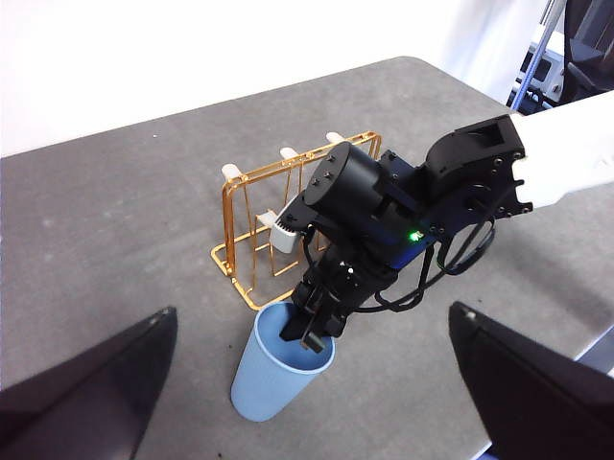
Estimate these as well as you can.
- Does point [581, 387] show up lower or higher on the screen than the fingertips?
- Lower
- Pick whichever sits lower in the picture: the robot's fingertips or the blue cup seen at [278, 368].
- The blue cup seen at [278, 368]
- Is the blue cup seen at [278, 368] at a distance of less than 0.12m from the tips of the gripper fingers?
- No
